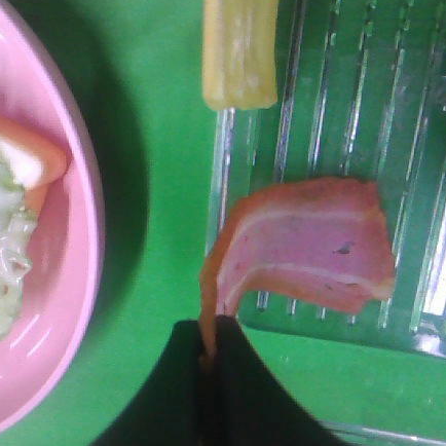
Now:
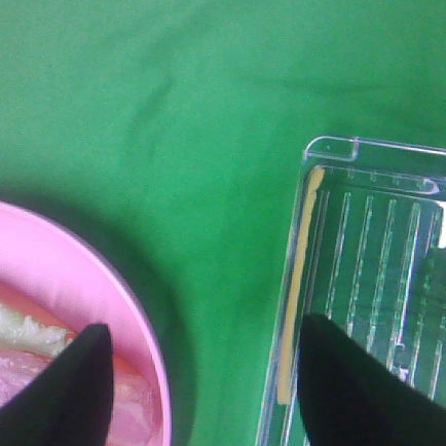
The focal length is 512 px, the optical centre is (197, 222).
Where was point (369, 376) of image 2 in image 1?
on the gripper
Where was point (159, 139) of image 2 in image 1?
out of view
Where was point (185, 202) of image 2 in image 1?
out of view
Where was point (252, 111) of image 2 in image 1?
out of view
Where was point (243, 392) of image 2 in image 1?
[210, 169]
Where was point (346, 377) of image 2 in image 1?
on the gripper
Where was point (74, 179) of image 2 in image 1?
out of view
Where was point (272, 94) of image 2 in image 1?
out of view
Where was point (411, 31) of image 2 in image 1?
out of view
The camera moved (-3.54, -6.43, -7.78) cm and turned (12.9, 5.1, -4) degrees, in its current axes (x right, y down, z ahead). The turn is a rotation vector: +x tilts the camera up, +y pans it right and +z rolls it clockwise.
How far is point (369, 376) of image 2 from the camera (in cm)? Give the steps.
Match in image 1: it moves with the camera, so can't triangulate
Estimated depth ≈ 8.9 cm
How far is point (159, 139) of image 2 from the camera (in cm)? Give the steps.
Match in image 1: out of view, so can't triangulate
Estimated depth ≈ 26.6 cm
